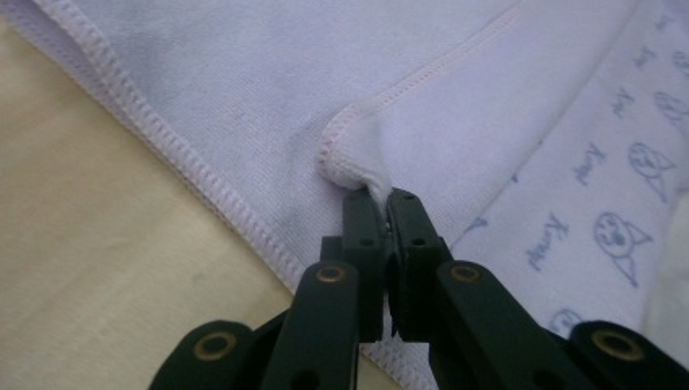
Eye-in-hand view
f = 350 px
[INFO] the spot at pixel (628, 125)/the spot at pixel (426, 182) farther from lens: spot at pixel (628, 125)
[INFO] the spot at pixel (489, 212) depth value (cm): 14.7
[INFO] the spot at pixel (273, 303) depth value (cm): 9.6
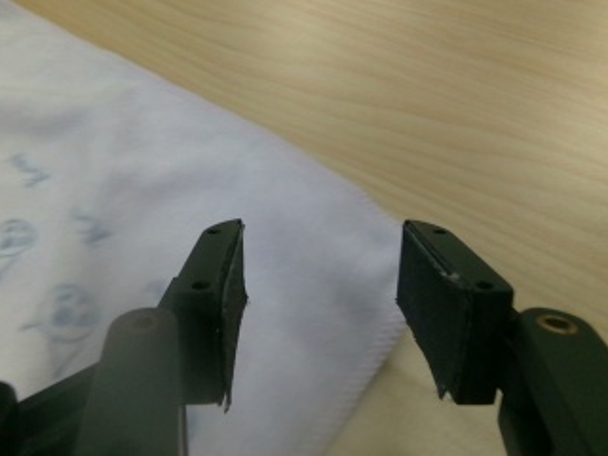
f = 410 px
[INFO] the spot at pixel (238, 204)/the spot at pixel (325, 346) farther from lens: spot at pixel (238, 204)
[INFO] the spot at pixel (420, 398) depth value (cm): 13.0
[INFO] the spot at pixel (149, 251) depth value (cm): 16.2
